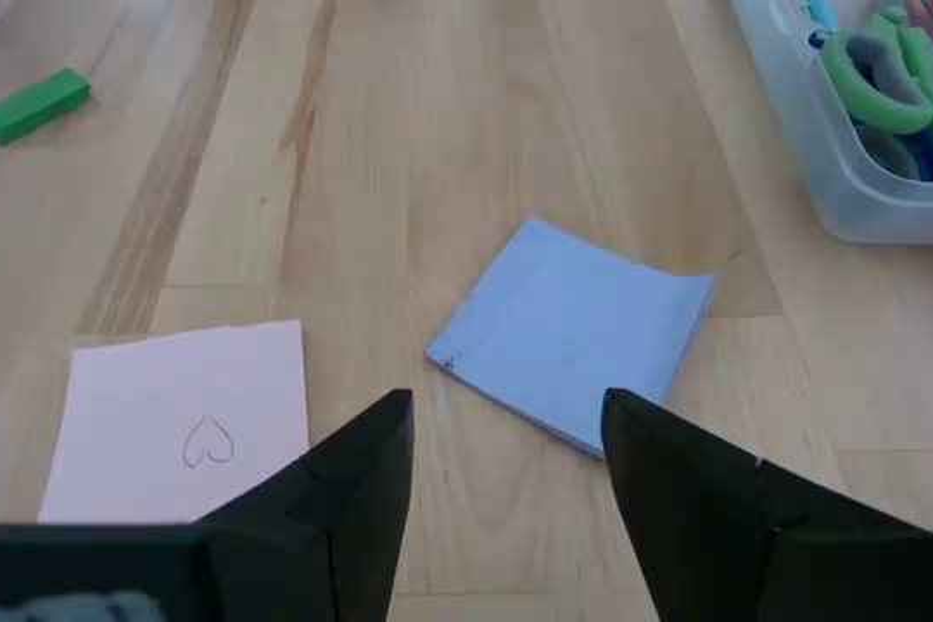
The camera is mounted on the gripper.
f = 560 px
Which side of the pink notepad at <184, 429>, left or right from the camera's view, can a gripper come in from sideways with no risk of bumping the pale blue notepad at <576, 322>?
left
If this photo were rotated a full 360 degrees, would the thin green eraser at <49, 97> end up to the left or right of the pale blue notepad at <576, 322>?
left
